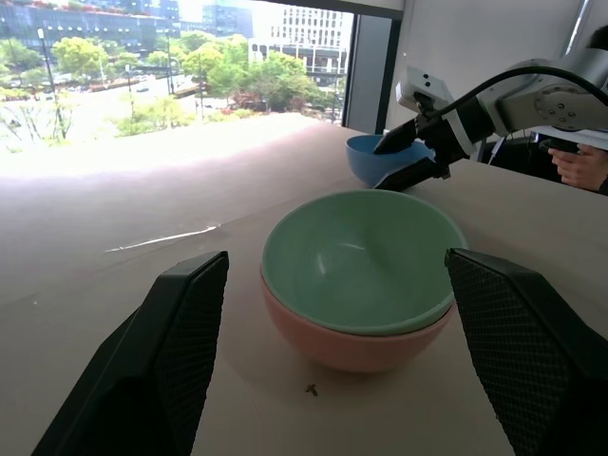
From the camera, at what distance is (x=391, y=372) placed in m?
0.24

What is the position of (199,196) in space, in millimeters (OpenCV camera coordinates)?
(-128, -36, 451)

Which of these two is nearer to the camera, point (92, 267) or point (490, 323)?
point (490, 323)

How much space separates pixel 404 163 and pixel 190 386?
1.354 feet

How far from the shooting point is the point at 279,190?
19.03 inches

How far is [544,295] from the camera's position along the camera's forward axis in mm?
70

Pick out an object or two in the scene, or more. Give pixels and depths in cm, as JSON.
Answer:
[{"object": "pink bowl", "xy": [351, 351], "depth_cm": 19.5}]

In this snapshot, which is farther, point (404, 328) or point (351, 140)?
point (351, 140)

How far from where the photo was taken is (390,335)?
0.615ft

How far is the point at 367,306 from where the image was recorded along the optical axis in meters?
0.26

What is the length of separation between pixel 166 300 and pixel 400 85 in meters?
0.40

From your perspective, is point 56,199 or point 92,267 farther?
point 56,199

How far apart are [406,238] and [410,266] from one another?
0.070 ft

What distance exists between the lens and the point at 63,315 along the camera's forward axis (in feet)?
0.86

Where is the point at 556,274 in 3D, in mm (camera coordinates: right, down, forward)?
(233, 45, 350)

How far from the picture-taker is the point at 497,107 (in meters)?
0.36

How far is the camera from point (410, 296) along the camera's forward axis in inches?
9.93

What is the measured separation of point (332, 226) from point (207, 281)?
0.21m
